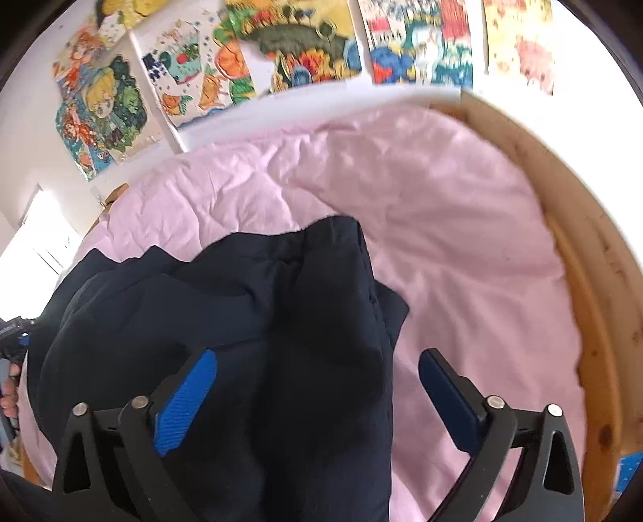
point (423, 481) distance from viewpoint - 0.127 m
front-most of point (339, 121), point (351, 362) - Point (351, 362)
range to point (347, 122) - 0.439 m
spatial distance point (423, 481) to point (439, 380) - 0.119 m
